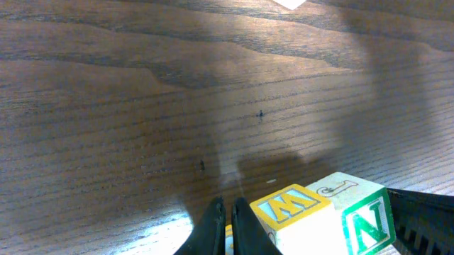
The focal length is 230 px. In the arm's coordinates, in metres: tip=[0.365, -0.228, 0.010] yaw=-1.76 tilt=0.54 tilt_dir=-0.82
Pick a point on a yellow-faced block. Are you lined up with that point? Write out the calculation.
Yellow-faced block: at (295, 213)
Spot straight below the gripper: (214, 196)
Error right in the image ≈ 0.029 m
Error up in the image ≈ -0.003 m
Image right, in the arm's axes = (cos(yaw), sin(yaw)) = (cos(-1.76), sin(-1.76)) = (-0.188, -0.982)
Image up, in the arm's axes = (-sin(yaw), cos(yaw)) = (0.982, -0.188)
Move = error right × image right + error up × image up = 0.029 × (-0.188, -0.982) + (-0.003) × (0.982, -0.188) = (-0.008, -0.028) m
Target = tip + move = (0.365, -0.228) + (-0.008, -0.028) = (0.357, -0.256) m
Distance to move = √((-0.008)² + (-0.028)²) = 0.029 m
Lined up (within 0.02 m)? 0.029 ≥ 0.02, so no
